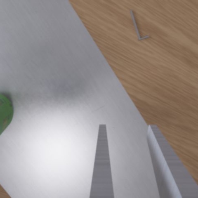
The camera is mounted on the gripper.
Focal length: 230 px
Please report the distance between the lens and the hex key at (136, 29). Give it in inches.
13.0 in.
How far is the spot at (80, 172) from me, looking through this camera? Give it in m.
0.335 m.
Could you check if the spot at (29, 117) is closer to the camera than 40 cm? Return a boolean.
True
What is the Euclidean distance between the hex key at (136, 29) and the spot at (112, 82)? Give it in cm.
8.2 cm.
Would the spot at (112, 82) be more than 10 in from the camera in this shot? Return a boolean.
True
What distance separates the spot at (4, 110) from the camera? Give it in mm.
253 mm.
